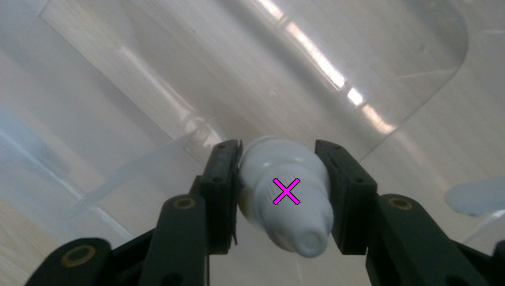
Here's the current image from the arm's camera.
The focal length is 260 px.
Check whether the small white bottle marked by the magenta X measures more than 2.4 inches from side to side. No.
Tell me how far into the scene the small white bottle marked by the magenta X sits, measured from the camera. I'd estimate 2.8 inches.
